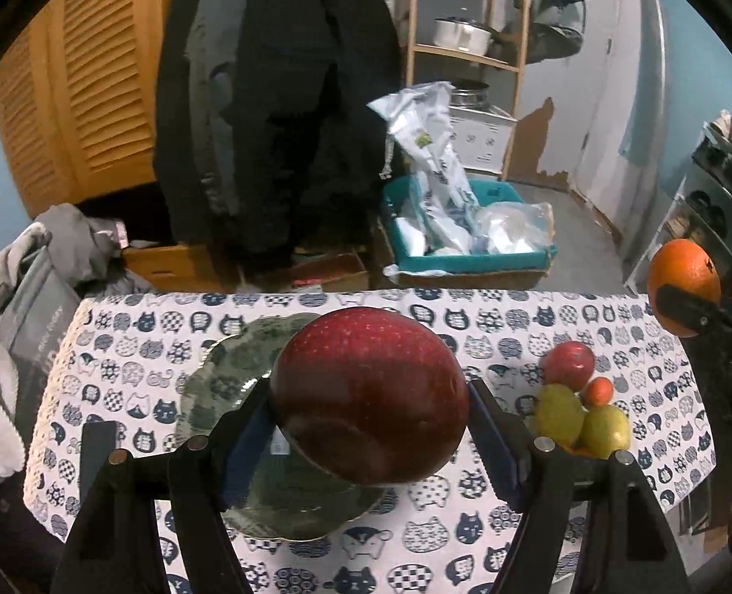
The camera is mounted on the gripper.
- Do you have the cat-print counter in sight? Return a boolean.
= true
- Where in the image do you see a red apple, and how far from the camera (in centimeters)?
= (369, 396), 8 centimetres
